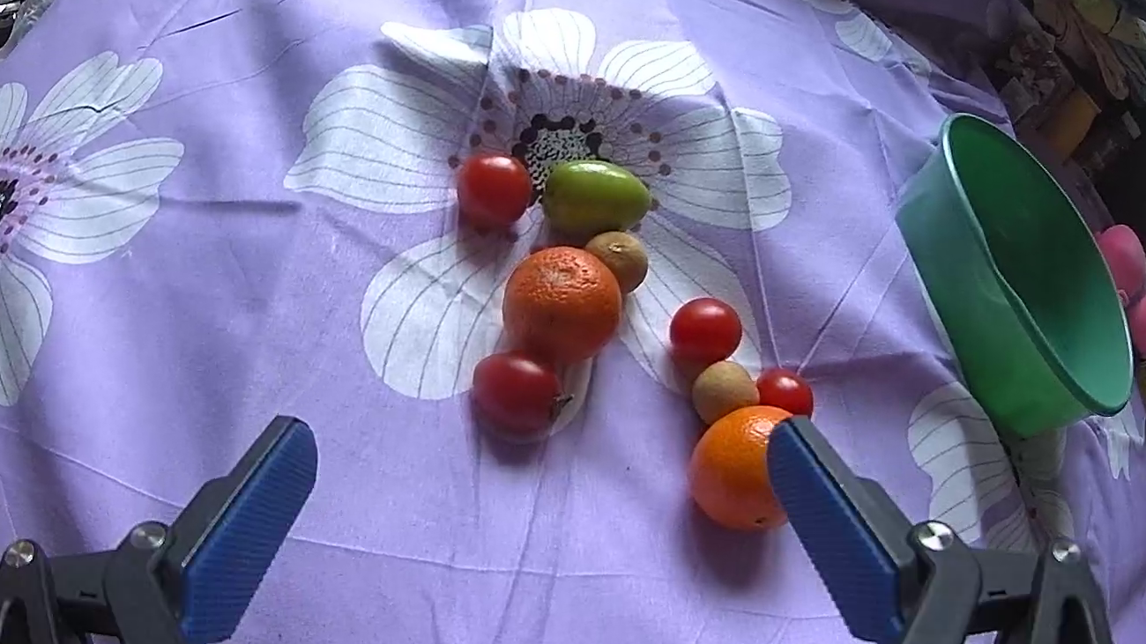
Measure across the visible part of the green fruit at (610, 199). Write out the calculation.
True size ~ 4.6 cm
Edge pixels: (542, 199), (650, 199)
Size in the image = 650 - 542 = 108 px
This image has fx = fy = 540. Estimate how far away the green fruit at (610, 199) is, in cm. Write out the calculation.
Depth = focal length * true size / size in the image = 540 * 4.6 / 108 = 23.0 cm
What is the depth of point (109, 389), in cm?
13.6
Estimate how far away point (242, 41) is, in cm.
25.5
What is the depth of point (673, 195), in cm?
24.7
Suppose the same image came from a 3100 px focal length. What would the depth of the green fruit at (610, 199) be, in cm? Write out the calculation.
Depth = focal length * true size / size in the image = 3100 * 4.6 / 108 = 132.0 cm
